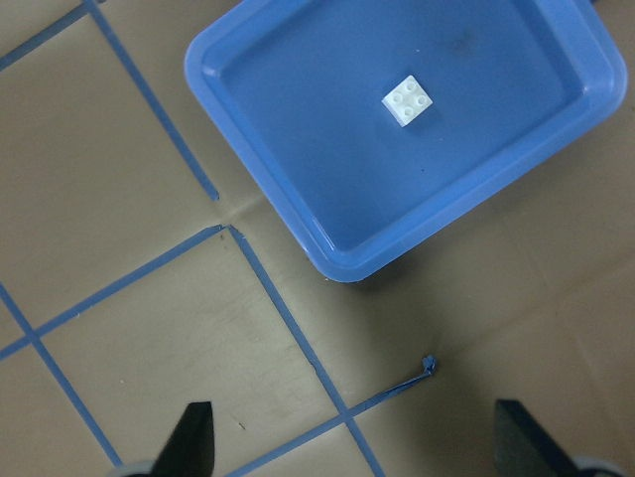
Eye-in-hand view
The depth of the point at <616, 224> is 45.6 centimeters.
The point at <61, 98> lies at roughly 44.7 centimeters from the camera.
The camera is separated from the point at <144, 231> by 46.3 centimeters.
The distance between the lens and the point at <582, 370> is 47.7 centimeters.
